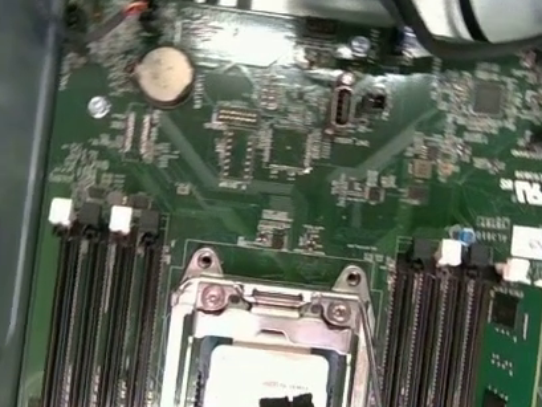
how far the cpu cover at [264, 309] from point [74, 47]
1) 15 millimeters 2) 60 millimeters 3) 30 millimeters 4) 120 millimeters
4
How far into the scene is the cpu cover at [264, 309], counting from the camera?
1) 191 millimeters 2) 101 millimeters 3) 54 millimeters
1
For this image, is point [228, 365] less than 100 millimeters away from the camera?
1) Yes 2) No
2
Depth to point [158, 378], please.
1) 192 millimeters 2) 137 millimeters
1
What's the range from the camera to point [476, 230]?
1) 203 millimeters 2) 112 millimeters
1
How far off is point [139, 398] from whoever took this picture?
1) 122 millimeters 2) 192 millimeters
2
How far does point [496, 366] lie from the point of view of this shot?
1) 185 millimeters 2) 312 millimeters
1
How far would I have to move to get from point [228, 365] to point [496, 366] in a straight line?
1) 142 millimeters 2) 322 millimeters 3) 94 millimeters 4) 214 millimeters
3
